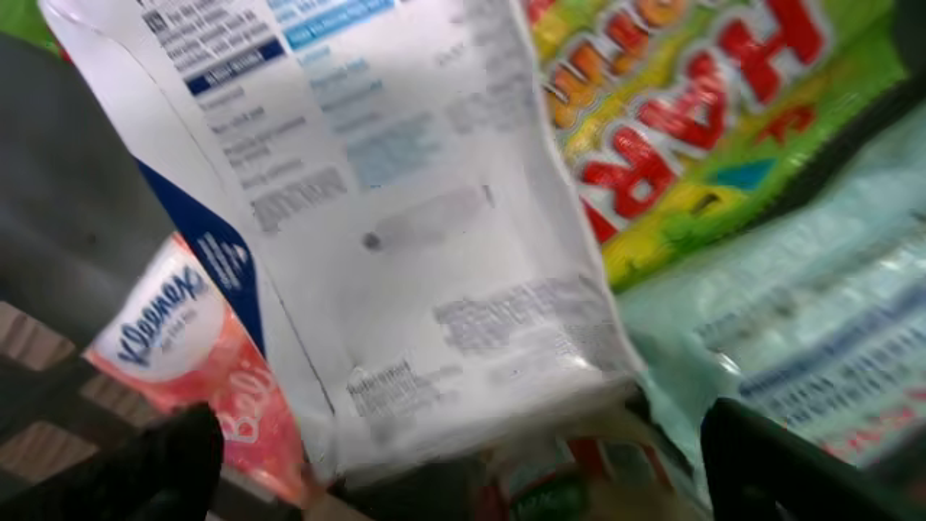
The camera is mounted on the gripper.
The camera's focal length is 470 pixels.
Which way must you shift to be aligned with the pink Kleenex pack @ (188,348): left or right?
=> Left
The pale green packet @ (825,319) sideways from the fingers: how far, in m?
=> Right 0.085 meters
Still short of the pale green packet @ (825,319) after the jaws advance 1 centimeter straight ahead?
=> Yes
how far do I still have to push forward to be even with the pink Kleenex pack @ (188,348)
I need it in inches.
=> 1.0 inches
